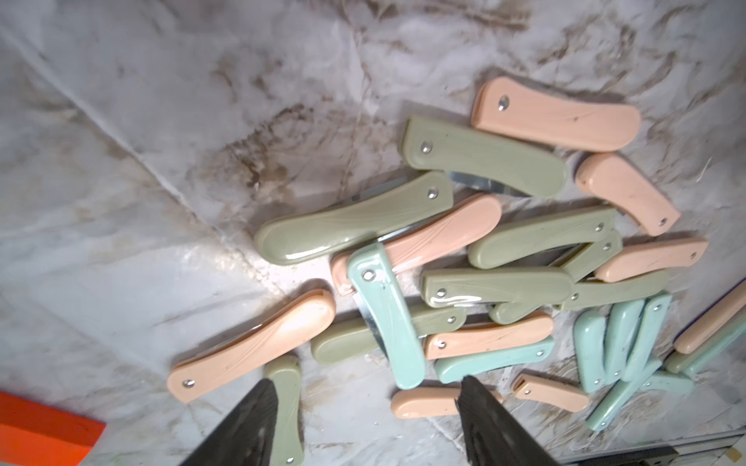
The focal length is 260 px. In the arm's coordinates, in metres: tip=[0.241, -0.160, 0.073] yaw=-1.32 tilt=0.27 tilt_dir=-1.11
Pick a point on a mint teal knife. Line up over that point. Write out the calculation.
Mint teal knife: pixel (382, 305)
Spot straight below the gripper: (340, 293)
Error right in the picture ≈ 0.019 m
Error up in the picture ≈ 0.001 m
Picture right, in the arm's axes = (cos(yaw), sin(yaw)) = (cos(-1.32), sin(-1.32)) = (0.248, -0.969)
Picture up, in the arm's axes = (-sin(yaw), cos(yaw)) = (0.969, 0.248)
Move = error right × picture right + error up × picture up = 0.019 × (0.248, -0.969) + 0.001 × (0.969, 0.248) = (0.006, -0.018) m
New position = tip + move = (0.241, -0.160) + (0.006, -0.018) = (0.247, -0.178) m
Distance to move = √(0.006² + (-0.018)²) = 0.019 m
Lined up already (within 0.02 m)? 0.019 < 0.02, so yes
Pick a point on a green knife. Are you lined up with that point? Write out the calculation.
Green knife: pixel (296, 238)
Spot straight below the gripper: (340, 293)
Error right in the picture ≈ -0.020 m
Error up in the picture ≈ 0.037 m
Picture right, in the arm's axes = (cos(yaw), sin(yaw)) = (cos(-1.32), sin(-1.32)) = (0.248, -0.969)
Picture up, in the arm's axes = (-sin(yaw), cos(yaw)) = (0.969, 0.248)
Move = error right × picture right + error up × picture up = -0.020 × (0.248, -0.969) + 0.037 × (0.969, 0.248) = (0.031, 0.029) m
New position = tip + move = (0.241, -0.160) + (0.031, 0.029) = (0.272, -0.131) m
Distance to move = √(0.031² + 0.029²) = 0.042 m
Lined up (within 0.02 m)? 0.042 ≥ 0.02, so no
